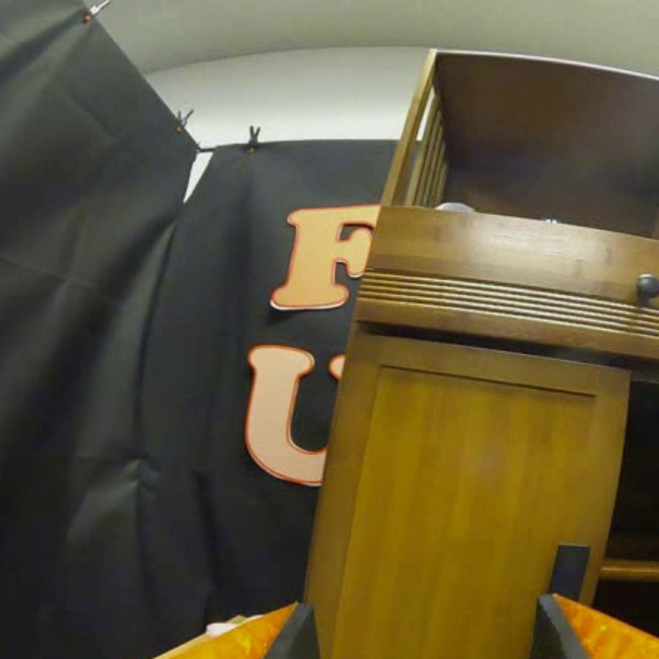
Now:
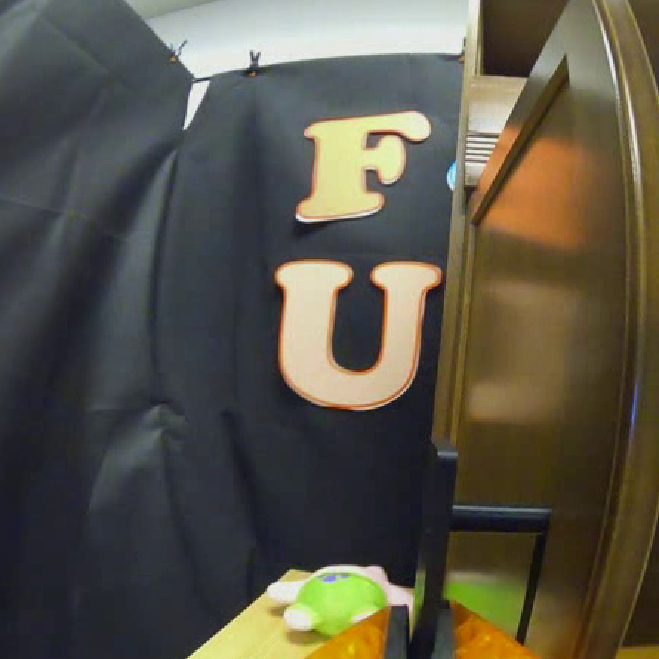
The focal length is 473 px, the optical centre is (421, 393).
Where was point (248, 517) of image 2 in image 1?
[208, 566]
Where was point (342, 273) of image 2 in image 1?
[305, 360]
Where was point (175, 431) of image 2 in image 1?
[149, 484]
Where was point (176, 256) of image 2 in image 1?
[165, 327]
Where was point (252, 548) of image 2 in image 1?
[210, 593]
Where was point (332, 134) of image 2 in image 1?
[311, 222]
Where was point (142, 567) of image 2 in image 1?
[106, 597]
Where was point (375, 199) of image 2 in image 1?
[340, 292]
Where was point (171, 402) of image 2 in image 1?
[148, 458]
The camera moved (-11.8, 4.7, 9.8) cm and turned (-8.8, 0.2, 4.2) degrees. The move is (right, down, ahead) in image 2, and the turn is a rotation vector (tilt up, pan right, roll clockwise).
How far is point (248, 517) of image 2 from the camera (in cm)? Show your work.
Same point in image 1: (208, 566)
Lens distortion: too large to triangulate
Depth ≈ 105.0 cm
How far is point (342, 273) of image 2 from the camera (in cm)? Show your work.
Same point in image 1: (305, 360)
Lens distortion: too large to triangulate
Depth ≈ 93.4 cm
